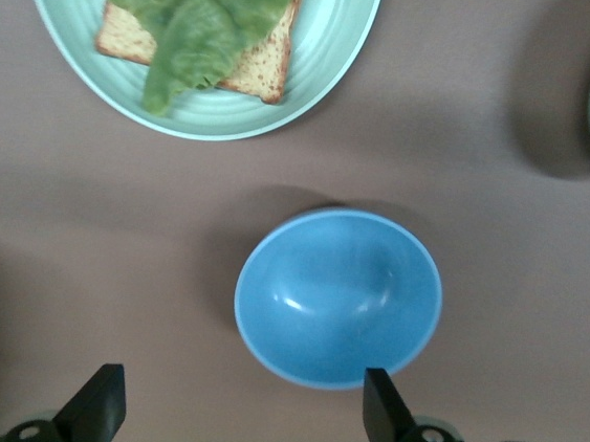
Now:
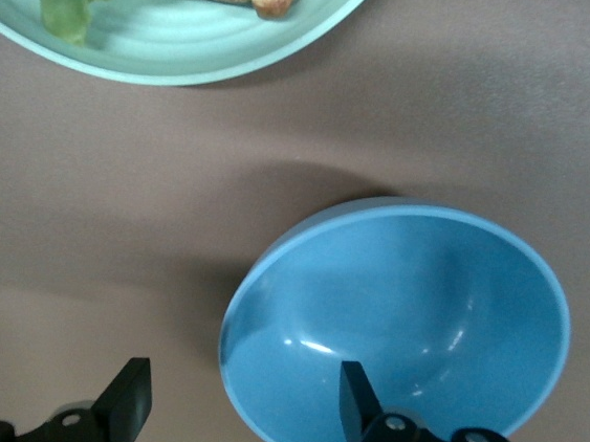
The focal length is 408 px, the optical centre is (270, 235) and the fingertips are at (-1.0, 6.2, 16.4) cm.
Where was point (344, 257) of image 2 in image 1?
[314, 242]
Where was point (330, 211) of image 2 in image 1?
[303, 212]
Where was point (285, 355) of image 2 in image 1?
[274, 307]
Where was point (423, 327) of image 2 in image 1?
[362, 293]
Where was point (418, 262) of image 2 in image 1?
[359, 248]
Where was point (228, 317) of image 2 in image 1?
[241, 277]
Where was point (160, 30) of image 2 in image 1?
[206, 107]
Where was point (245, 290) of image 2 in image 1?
[252, 260]
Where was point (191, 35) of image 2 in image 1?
[223, 110]
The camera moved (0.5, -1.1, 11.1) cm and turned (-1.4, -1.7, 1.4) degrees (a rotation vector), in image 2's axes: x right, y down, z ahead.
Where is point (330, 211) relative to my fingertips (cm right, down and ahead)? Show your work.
Match in image 1: (303, 212)
Lens distortion: small, but the parallax is too slight for a reliable depth
Depth by eye ≈ 16.1 cm
Right of the camera = (x - centre x) × depth / focal length = (330 - 270) × 16.1 / 408 = 2.4 cm
Down from the camera = (y - centre y) × depth / focal length = (211 - 235) × 16.1 / 408 = -0.9 cm
Offset = (right, down, depth) - fingertips = (2.4, -0.9, 16.1) - (-1.0, 6.2, 16.4) = (3.4, -7.1, -0.3) cm
If I closed now, would that point be between the fingertips? no
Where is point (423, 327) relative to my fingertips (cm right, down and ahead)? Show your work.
Match in image 1: (362, 293)
Lens distortion: small
Without the rotation = (362, 293) rotated by (1.4, 1.7, -1.4) degrees = (376, 281)
Parallax in x = 376 - 423 = -47 px
Pixels from centre = 376 - 270 = 106 px
Depth = (focal length × move right - pixels from centre × move ahead) / parallax = (408 × 0.5 - 106 × 11.1) / (-47) = (204 - 1176.6) / (-47) = -972.6 / (-47) = 20.7 cm
Right of the camera = (x - centre x) × depth / focal length = (423 - 270) × 20.7 / 408 = 7.8 cm
Down from the camera = (y - centre y) × depth / focal length = (327 - 235) × 20.7 / 408 = 4.7 cm
Offset = (right, down, depth) - fingertips = (7.8, 4.7, 20.7) - (-1.0, 6.2, 16.4) = (8.8, -1.5, 4.3) cm
If I closed now, would that point be between the fingertips? no
